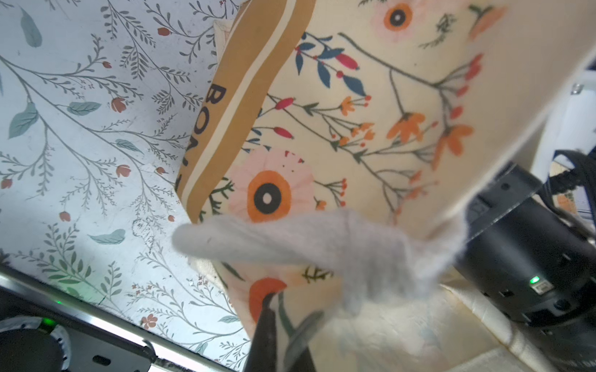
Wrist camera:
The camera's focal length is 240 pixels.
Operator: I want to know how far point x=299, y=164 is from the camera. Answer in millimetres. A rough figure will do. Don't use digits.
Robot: one hundred thirty-two millimetres
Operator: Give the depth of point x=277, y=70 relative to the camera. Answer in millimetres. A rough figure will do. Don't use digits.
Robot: one hundred forty-three millimetres
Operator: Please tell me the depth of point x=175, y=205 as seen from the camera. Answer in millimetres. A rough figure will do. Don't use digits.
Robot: two hundred forty-two millimetres
